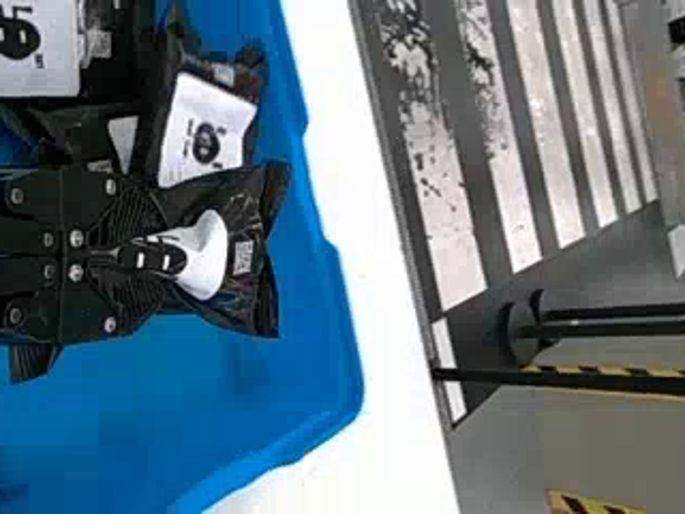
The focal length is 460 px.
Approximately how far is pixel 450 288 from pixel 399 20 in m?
1.174

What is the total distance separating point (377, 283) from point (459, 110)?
2.029 meters

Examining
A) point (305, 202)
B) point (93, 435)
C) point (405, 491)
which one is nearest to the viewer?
point (93, 435)

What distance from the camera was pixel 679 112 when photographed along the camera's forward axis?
6558 mm

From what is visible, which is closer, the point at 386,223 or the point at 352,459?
the point at 352,459

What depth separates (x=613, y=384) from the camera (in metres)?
1.402

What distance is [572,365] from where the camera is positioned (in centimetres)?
230.0

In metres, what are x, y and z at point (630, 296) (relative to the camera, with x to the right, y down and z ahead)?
(2.447, 0.338, 4.086)

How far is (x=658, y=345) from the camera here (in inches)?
89.68

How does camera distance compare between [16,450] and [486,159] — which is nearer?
[16,450]

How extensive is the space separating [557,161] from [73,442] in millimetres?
3440

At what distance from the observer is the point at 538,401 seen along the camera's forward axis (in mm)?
2351

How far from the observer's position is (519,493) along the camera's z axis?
2197 millimetres

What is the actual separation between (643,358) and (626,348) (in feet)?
0.534

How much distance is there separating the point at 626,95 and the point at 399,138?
4356 mm

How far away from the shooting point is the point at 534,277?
2662mm

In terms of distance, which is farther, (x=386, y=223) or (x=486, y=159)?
(x=486, y=159)

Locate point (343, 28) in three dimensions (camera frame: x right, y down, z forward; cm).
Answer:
(0.1, -23.9, 48.2)

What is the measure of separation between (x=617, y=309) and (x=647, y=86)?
15.742ft

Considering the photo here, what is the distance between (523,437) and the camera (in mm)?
2292

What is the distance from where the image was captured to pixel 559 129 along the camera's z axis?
334.0cm

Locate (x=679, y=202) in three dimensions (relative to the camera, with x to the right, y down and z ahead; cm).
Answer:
(407.8, -66.5, 583.6)

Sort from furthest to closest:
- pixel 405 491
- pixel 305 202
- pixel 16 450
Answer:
pixel 405 491, pixel 305 202, pixel 16 450
